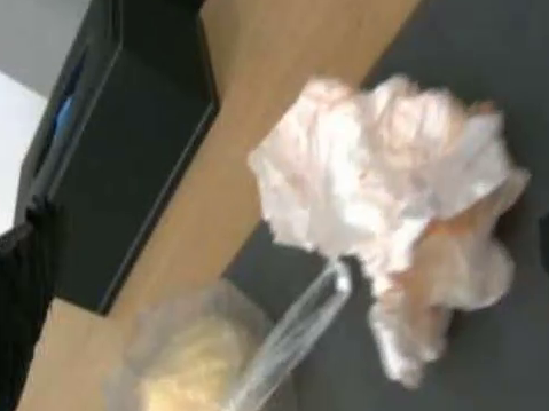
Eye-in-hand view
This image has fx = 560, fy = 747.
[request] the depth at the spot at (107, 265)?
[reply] About 49.3 cm.
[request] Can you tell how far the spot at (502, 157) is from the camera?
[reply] About 21.7 cm.
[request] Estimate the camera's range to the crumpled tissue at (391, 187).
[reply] About 24.0 cm.
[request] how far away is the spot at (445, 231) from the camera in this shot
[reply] About 20.6 cm.
